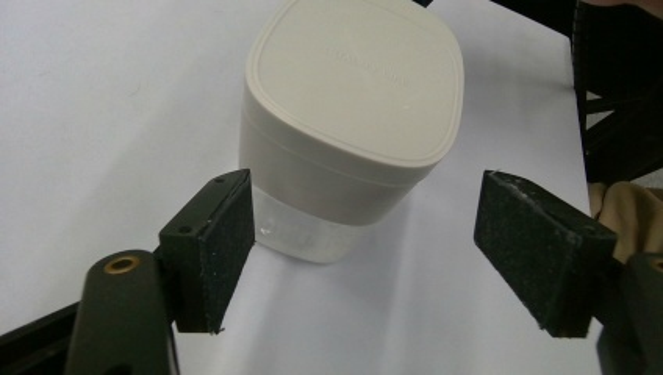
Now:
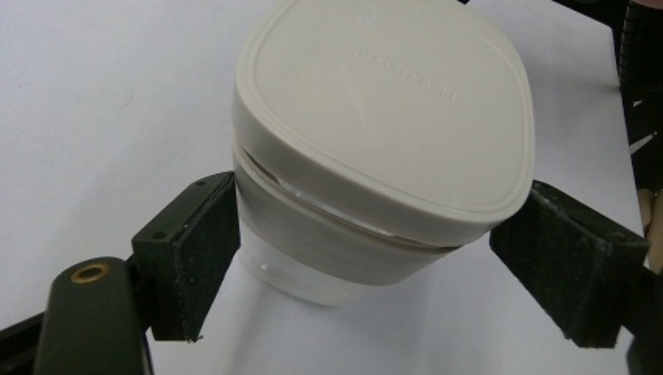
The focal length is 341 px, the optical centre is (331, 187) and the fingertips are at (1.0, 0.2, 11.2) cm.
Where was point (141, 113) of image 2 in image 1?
[149, 100]
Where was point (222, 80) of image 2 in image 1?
[221, 74]
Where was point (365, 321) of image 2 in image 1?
[347, 277]
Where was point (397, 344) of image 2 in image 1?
[375, 298]
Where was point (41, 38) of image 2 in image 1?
[57, 33]
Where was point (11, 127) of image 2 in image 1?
[33, 109]
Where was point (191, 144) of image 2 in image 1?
[196, 128]
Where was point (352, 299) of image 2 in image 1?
[339, 254]
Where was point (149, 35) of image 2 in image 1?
[154, 32]
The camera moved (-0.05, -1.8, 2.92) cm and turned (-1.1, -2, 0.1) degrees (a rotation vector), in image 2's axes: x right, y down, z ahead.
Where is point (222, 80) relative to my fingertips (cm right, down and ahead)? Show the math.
Match in image 1: (221, 74)
Lens distortion: small
Corrected for the turn = (221, 74) rotated by (1.1, 2, -0.1) degrees = (233, 68)
Shift in y = 68 - 80 = -12 px
Pixels from centre = 68 - 187 = -119 px
Depth = (focal length * move down - pixels from centre * move ahead) / shift = (341 * (-1.8) - (-119) * 2.92) / (-12) = (-613.8 - (-347.48)) / (-12) = -266.32 / (-12) = 22.2 cm
Right of the camera = (x - centre x) * depth / focal length = (222 - 331) * 22.2 / 341 = -7.1 cm
Down from the camera = (y - centre y) * depth / focal length = (80 - 187) * 22.2 / 341 = -7.0 cm
Offset = (right, down, depth) - fingertips = (-7.1, -7.0, 22.2) - (1.0, 0.2, 11.2) = (-8.1, -7.2, 11.0) cm
Between the fingers? no
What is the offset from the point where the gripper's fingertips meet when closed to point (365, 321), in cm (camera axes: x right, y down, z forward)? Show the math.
Match in image 1: (347, 277)
Lens distortion: small
Corrected for the turn = (347, 277) rotated by (1.1, 2, -0.1) degrees = (359, 270)
Shift in y = 270 - 321 = -51 px
Pixels from centre = 270 - 187 = 83 px
Depth = (focal length * move down - pixels from centre * move ahead) / shift = (341 * (-1.8) - 83 * 2.92) / (-51) = (-613.8 - 242.36) / (-51) = -856.16 / (-51) = 16.8 cm
Right of the camera = (x - centre x) * depth / focal length = (365 - 331) * 16.8 / 341 = 1.7 cm
Down from the camera = (y - centre y) * depth / focal length = (321 - 187) * 16.8 / 341 = 6.6 cm
Offset = (right, down, depth) - fingertips = (1.7, 6.6, 16.8) - (1.0, 0.2, 11.2) = (0.7, 6.4, 5.6) cm
Between the fingers? no
